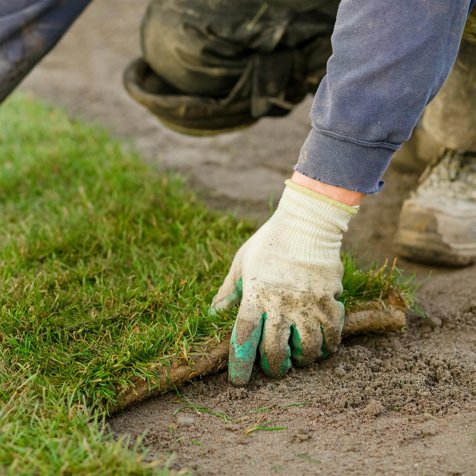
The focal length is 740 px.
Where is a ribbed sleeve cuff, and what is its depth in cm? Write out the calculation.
Position in the image: (344, 160)
Edges: (300, 154), (386, 167)
Size in the image = √((386 - 300)² + (167 - 154)²) = 87 px
Real size ≈ 8.3 cm
Distance = focal length × real size / size in the image = 740 × 8.3 / 87 = 70.6 cm
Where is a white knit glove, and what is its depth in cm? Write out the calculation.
Position in the image: (287, 285)
Edges: (244, 382), (316, 193)
Size in the image = √((316 - 244)² + (382 - 193)²) = 202 px
Real size ≈ 20.2 cm
Distance = focal length × real size / size in the image = 740 × 20.2 / 202 = 74.0 cm
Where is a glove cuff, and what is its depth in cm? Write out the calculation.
Position in the image: (321, 197)
Edges: (284, 182), (356, 213)
Size in the image = √((356 - 284)² + (213 - 182)²) = 78 px
Real size ≈ 7.6 cm
Distance = focal length × real size / size in the image = 740 × 7.6 / 78 = 72.1 cm
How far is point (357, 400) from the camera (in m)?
0.72
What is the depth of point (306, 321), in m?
0.74
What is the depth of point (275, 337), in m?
0.73
